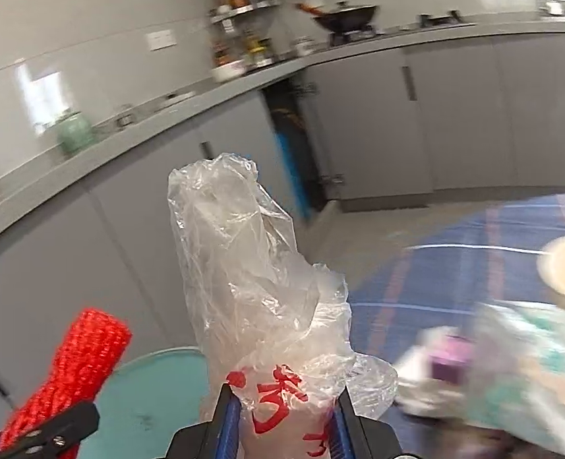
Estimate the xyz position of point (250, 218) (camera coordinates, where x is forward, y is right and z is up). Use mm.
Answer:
(117, -9, 3)

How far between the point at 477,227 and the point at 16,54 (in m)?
1.482

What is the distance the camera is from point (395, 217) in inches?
71.94

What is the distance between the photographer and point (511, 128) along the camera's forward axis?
1.470 meters

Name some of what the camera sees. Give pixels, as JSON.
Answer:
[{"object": "crumpled clear plastic bag", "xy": [264, 346]}]

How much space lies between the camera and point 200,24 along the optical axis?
6.568ft

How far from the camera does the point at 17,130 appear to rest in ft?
3.737

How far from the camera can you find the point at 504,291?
306 millimetres

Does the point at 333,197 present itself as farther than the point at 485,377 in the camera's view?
Yes

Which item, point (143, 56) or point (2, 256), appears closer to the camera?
point (2, 256)

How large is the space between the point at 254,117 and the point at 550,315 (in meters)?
1.271

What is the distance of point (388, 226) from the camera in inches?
69.59

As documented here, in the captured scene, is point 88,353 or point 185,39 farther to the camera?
point 185,39

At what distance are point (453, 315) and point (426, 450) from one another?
125 millimetres

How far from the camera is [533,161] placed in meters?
1.487

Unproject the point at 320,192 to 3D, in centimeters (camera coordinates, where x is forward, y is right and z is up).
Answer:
(199.7, 18.7, 18.5)

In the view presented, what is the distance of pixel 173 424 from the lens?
422 mm

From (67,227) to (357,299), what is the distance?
2.027 ft
